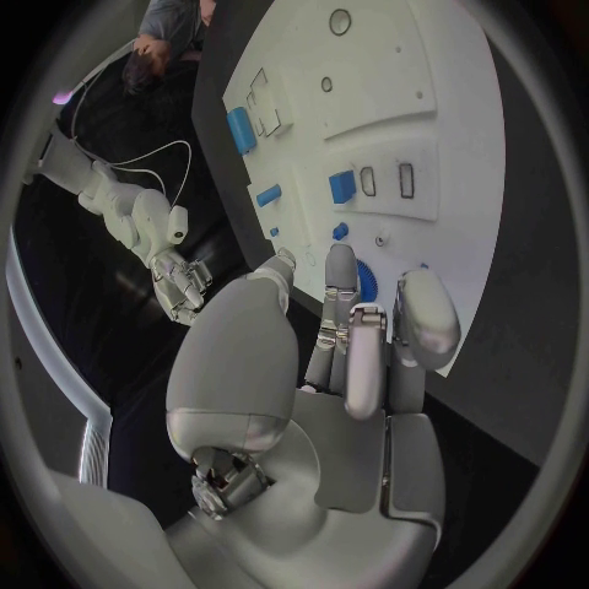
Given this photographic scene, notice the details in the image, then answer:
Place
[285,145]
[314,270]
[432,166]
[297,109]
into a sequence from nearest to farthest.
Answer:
[432,166], [297,109], [285,145], [314,270]

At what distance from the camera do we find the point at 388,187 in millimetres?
120

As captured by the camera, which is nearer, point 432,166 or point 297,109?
point 432,166

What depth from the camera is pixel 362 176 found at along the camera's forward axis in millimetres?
134

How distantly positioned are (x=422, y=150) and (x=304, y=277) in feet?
0.85

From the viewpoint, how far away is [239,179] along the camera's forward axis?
34.1cm

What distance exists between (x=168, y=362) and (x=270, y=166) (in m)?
1.33

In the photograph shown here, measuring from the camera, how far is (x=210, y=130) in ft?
1.07

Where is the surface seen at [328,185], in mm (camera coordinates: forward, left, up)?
(175, -36, 101)

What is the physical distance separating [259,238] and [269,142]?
221 mm

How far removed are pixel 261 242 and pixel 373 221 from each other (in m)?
0.31

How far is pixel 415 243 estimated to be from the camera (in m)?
0.13

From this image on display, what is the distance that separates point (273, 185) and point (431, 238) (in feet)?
0.74

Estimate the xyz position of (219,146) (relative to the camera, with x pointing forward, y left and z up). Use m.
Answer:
(0.337, 0.199, 0.305)

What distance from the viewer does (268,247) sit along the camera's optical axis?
1.303ft

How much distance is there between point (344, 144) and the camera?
134 millimetres

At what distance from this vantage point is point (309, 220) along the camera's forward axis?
0.23m

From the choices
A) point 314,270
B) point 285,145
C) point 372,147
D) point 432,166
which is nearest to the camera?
point 432,166

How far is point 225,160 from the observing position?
0.35m

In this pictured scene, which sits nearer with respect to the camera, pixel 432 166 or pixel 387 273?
pixel 432 166

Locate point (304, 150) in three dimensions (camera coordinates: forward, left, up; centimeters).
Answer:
(17.3, -0.9, 14.0)

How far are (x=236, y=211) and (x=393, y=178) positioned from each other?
1.441ft
